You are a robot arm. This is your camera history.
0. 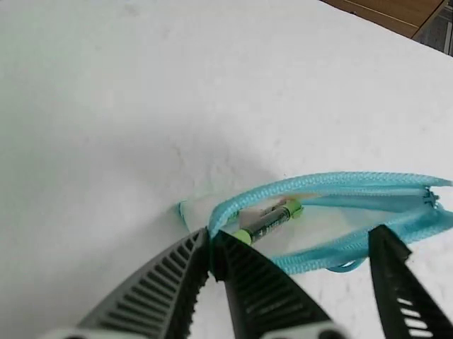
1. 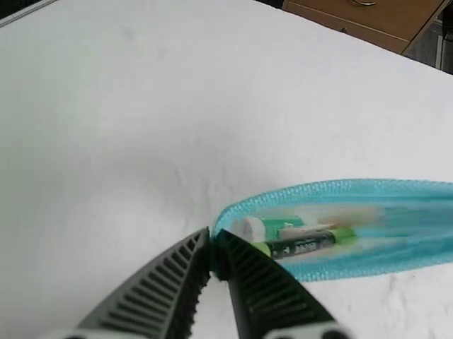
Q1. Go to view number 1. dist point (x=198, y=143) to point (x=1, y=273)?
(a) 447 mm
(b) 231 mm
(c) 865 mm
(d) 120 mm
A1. (b) 231 mm

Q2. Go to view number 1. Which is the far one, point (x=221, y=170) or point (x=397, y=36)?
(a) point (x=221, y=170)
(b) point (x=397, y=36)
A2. (b) point (x=397, y=36)

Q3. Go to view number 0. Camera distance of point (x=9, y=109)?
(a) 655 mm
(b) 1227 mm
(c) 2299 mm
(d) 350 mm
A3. (d) 350 mm

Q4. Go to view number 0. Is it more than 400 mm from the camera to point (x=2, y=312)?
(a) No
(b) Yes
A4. (a) No

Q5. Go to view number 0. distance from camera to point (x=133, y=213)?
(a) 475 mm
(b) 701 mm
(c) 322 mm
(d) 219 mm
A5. (c) 322 mm

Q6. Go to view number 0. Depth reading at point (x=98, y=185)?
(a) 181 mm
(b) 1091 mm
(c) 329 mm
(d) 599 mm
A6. (c) 329 mm

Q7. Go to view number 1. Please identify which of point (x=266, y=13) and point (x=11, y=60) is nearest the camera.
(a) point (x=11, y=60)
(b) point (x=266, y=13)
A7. (a) point (x=11, y=60)

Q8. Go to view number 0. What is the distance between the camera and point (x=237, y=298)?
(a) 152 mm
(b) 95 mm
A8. (b) 95 mm

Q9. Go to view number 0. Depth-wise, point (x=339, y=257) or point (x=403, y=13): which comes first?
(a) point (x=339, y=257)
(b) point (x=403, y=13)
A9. (a) point (x=339, y=257)

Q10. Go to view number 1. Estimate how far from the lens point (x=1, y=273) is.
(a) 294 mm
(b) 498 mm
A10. (a) 294 mm

